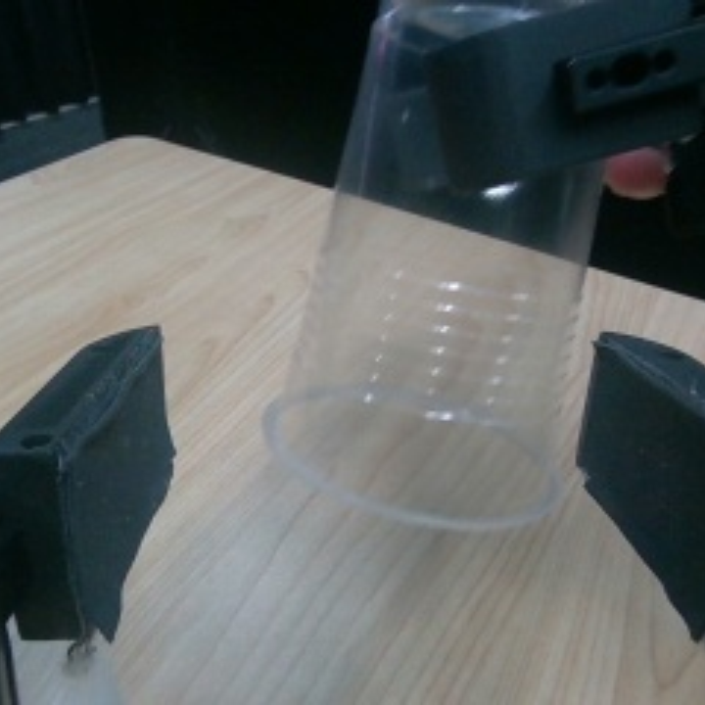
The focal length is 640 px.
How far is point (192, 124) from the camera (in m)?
1.392
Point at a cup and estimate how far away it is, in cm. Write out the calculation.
Location: (365, 409)
Edges: (325, 246), (579, 278)
Size in the image = √((579 − 325)² + (278 − 246)²) = 256 px
Actual size ≈ 4.8 cm
Distance from the camera = focal length × actual size / size in the image = 640 × 4.8 / 256 = 12.0 cm
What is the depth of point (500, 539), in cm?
23.1
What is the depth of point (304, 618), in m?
0.206
